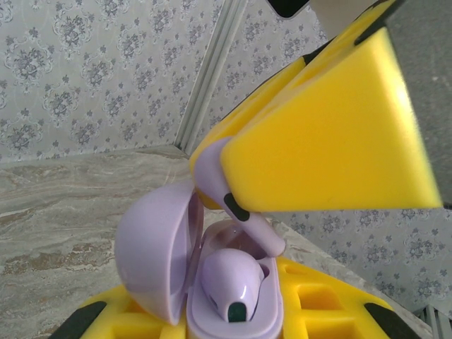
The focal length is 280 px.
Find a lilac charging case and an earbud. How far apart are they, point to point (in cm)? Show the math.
Lilac charging case: at (162, 250), depth ~ 5.5 cm
Earbud: at (233, 275), depth ~ 5.8 cm
Difference across the image ~ 1.5 cm
Depth difference = 5.8 - 5.5 = 0.3 cm
Straight-line distance = sqrt(difference across the image**2 + depth difference**2) = sqrt(1.5**2 + 0.3**2) = 1.5 cm
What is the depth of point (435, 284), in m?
0.566
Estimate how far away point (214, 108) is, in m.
0.794
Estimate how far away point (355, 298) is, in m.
0.065
